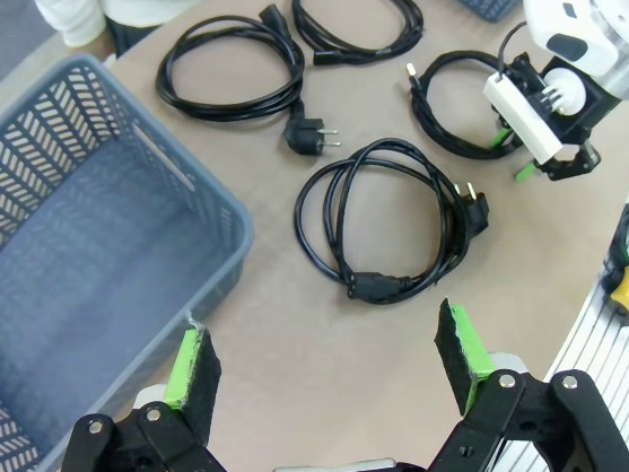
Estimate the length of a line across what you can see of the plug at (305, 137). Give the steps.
Actual span ≈ 4.1 cm
Endpoints: (295, 150), (321, 119)
Span in pixels = √((321 - 295)² + (150 - 119)²) = 40 px
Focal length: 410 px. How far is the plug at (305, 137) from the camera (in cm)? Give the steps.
Distance from the camera = focal length · actual span / span in pixels = 410 · 4.1 / 40 = 42.0 cm
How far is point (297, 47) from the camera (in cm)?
42.9
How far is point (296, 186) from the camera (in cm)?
39.8
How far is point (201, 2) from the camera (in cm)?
44.4
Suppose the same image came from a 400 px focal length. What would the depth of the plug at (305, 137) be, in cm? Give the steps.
Distance from the camera = focal length · actual span / span in pixels = 400 · 4.1 / 40 = 41.0 cm
